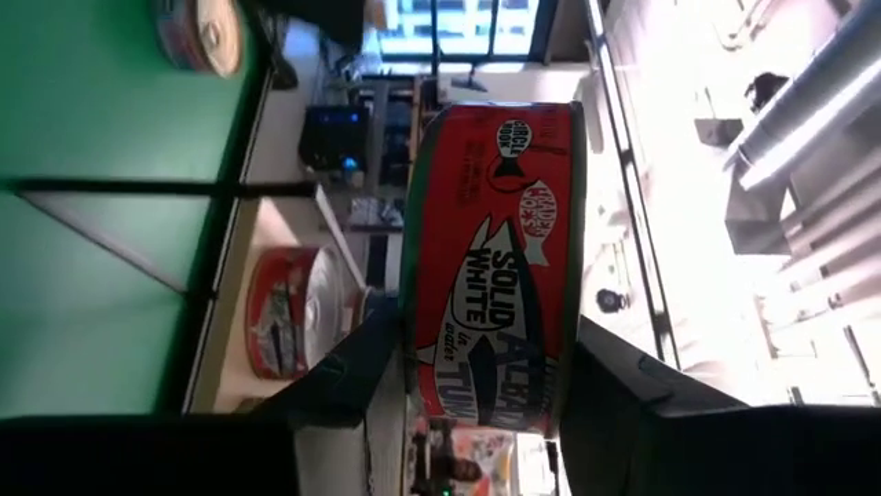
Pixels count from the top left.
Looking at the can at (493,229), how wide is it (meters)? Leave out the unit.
0.033
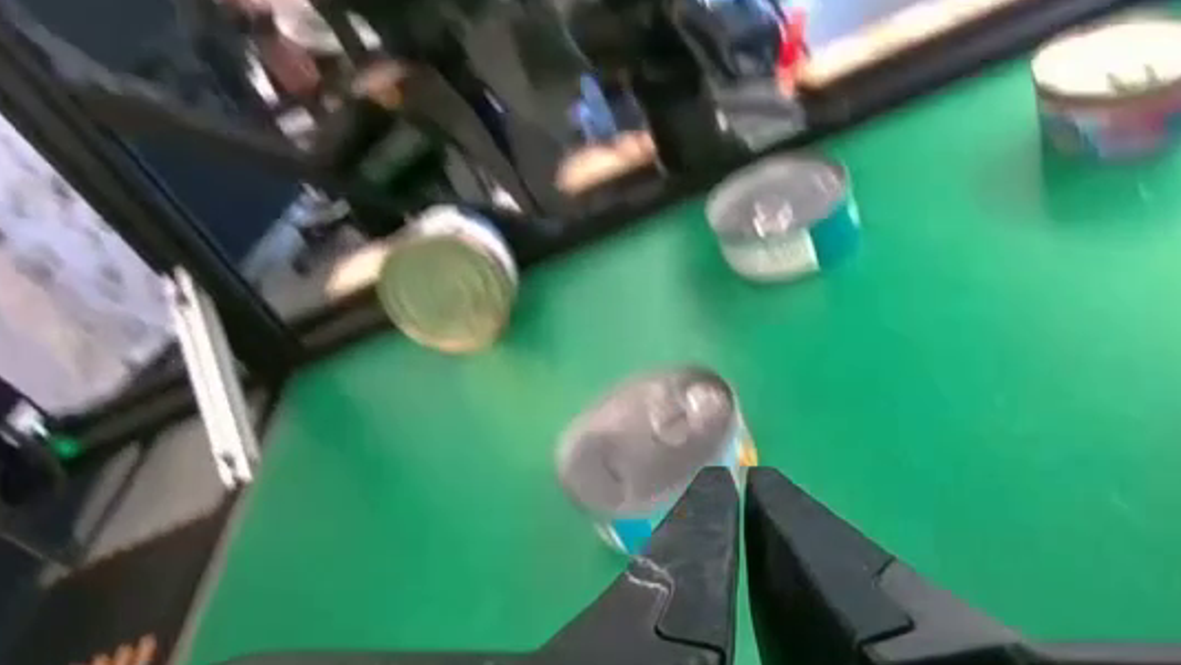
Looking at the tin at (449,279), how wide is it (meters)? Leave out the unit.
0.081
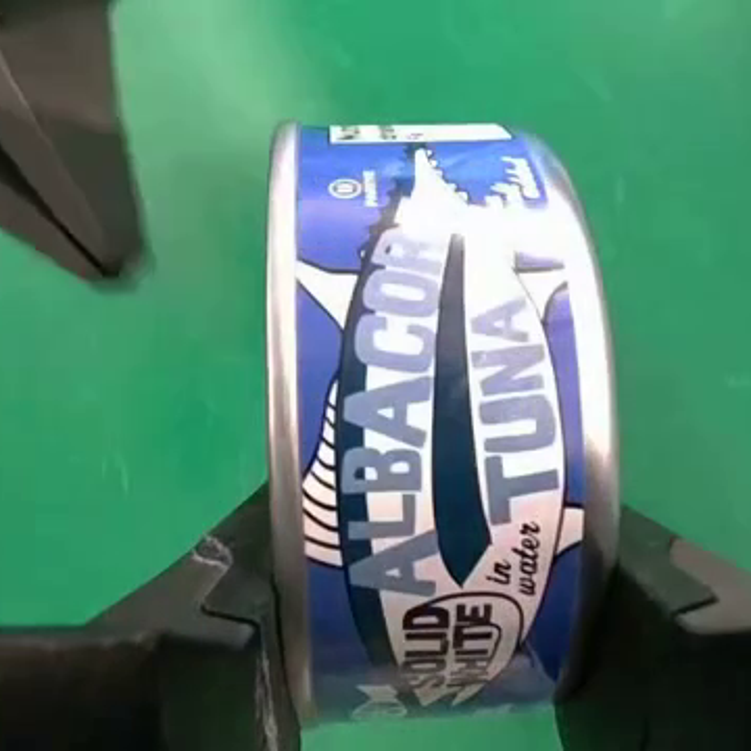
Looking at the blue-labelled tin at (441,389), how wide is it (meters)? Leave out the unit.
0.033
